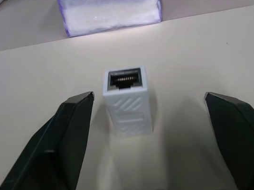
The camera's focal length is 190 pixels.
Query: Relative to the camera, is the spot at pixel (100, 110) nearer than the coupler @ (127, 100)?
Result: No.
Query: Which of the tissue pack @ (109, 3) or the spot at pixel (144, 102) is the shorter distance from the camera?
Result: spot at pixel (144, 102)
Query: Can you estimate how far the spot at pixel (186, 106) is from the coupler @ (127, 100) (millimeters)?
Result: 38
